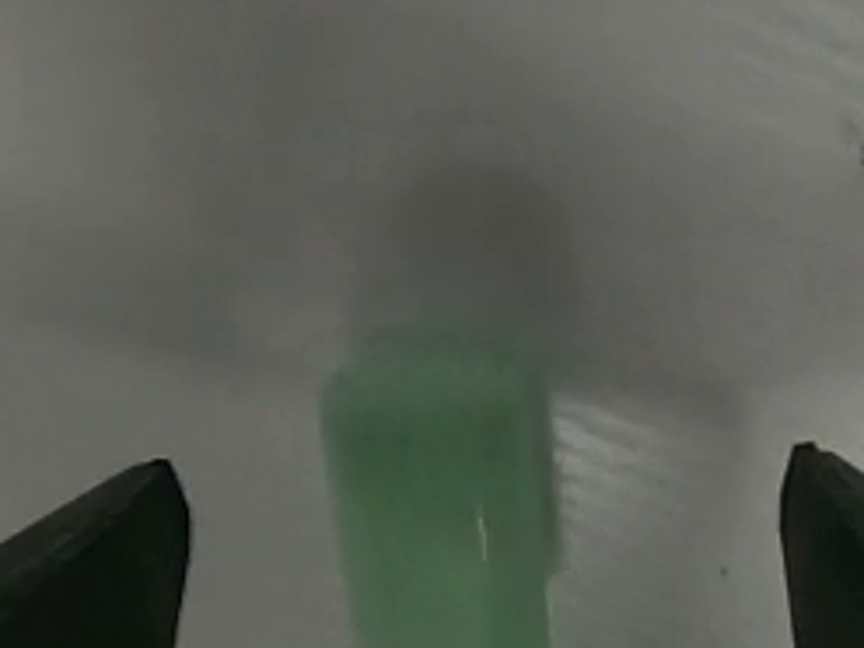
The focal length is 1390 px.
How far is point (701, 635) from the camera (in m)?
0.179
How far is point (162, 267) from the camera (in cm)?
16.5
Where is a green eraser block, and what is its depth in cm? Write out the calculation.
Pixel: (435, 425)
Edge pixels: (336, 521), (556, 505)
Apparent size = √((556 − 336)² + (521 − 505)²) = 221 px
Actual size ≈ 2.7 cm
Depth = focal length × actual size / apparent size = 1390 × 2.7 / 221 = 17.0 cm
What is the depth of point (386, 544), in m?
0.165
